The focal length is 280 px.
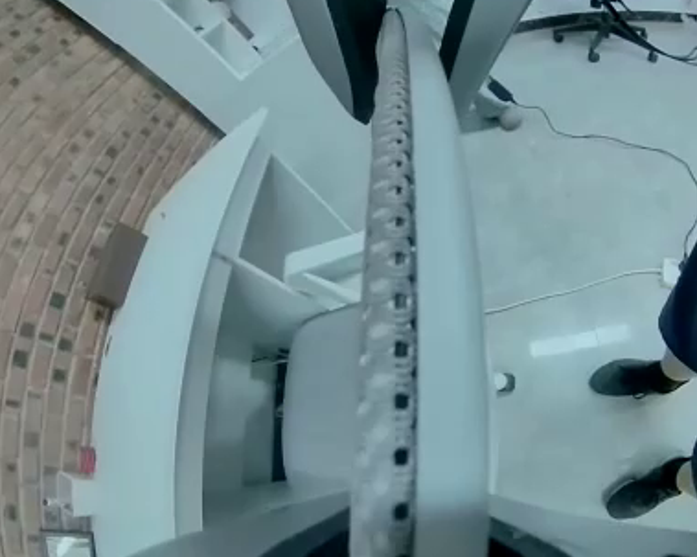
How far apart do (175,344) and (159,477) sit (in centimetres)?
17.9

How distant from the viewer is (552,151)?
3.066 ft

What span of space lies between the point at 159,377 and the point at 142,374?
0.087 metres

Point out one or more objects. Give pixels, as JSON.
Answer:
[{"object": "backrest", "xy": [412, 250]}]

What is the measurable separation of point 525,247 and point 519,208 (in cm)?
17.1

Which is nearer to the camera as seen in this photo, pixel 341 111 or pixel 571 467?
pixel 571 467

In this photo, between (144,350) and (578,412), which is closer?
(144,350)

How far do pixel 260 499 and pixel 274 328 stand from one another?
1.660 feet

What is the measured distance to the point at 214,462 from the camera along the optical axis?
2.263 ft

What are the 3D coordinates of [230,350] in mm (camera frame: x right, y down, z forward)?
(-397, 223, 889)

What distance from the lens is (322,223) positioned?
0.860 metres

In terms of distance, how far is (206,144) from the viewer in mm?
1201

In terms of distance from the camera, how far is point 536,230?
83.3 centimetres

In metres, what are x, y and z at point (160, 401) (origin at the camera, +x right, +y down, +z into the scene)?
(-0.267, 0.153, 0.332)

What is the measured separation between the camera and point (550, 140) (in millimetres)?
962

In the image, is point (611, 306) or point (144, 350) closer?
point (144, 350)

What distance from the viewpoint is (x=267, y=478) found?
863mm

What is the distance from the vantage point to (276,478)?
0.893 m
